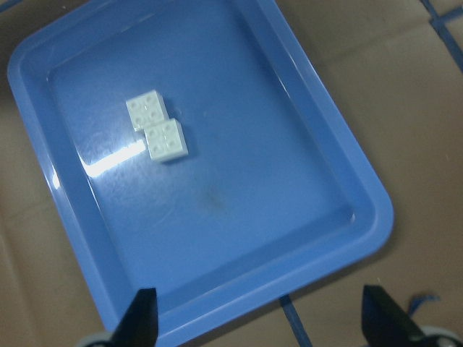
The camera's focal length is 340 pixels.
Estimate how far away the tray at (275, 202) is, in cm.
30.7
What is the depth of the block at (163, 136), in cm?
33.1
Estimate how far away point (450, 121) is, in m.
0.299
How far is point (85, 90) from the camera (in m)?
0.357
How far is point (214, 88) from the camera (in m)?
0.335
